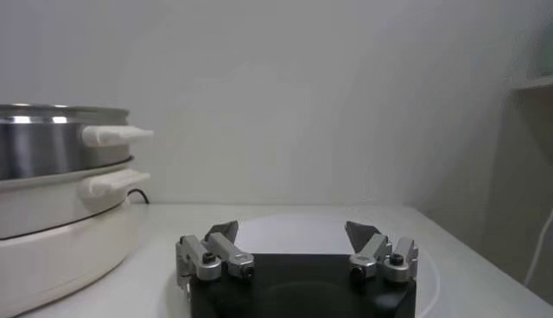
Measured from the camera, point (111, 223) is 37.0 cm away.
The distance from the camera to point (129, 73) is 67.5 cm.
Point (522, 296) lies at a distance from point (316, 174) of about 43.3 cm.
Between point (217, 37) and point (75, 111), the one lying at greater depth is point (217, 37).
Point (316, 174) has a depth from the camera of 69.7 cm.
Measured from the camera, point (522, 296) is 33.3 cm away.
